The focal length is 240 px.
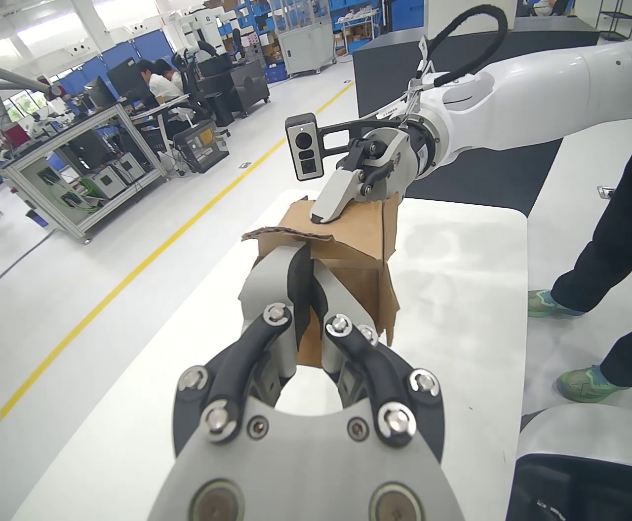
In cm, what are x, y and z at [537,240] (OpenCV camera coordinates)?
(120.2, -12.0, 116.4)

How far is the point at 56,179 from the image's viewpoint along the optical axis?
203.0 cm

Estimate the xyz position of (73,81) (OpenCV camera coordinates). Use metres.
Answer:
(-5.183, -4.011, 4.615)

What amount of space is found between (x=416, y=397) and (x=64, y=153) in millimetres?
3663

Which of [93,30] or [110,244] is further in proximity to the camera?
[93,30]

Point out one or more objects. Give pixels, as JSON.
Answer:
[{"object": "looped black cable", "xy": [500, 27]}]

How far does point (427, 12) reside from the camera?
0.663 m

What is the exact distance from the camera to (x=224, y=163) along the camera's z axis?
8.996 feet

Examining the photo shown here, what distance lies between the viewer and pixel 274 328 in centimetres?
8.7

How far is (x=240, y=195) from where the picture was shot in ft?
6.983

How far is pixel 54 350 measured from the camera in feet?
4.737

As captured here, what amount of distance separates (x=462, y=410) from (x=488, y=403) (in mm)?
32

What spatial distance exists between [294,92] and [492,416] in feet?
16.916

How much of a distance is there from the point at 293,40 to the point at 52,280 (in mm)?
5714

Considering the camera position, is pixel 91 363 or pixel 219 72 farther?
pixel 219 72

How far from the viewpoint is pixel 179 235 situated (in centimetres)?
195.3

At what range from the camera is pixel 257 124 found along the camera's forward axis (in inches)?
135.23
